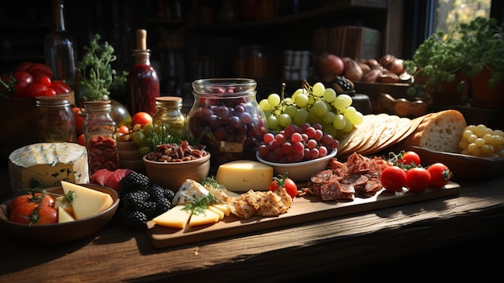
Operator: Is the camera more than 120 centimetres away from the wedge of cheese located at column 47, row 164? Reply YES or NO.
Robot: NO
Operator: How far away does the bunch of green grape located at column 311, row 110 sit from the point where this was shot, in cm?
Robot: 104.3 centimetres
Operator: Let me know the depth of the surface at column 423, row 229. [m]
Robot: 0.819 metres
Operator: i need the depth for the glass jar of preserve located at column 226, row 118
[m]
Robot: 0.946 metres
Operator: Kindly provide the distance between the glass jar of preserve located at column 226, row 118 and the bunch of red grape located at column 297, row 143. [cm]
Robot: 12.3 centimetres
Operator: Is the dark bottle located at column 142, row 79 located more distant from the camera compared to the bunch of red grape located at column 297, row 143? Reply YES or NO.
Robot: YES
